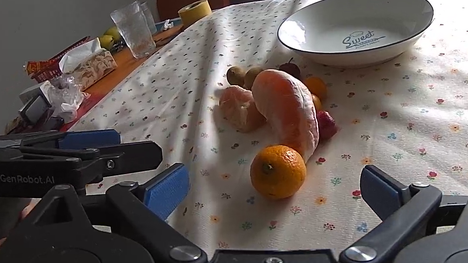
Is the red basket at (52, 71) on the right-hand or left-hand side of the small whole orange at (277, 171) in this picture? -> left
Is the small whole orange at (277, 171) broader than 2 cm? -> yes
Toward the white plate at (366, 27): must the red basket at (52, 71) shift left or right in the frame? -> right
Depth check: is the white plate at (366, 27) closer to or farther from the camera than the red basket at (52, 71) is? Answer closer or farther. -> closer
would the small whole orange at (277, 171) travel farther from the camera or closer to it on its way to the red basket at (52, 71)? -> farther
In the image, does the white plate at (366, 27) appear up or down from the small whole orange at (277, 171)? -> up
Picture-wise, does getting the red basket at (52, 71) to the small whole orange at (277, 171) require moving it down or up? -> down
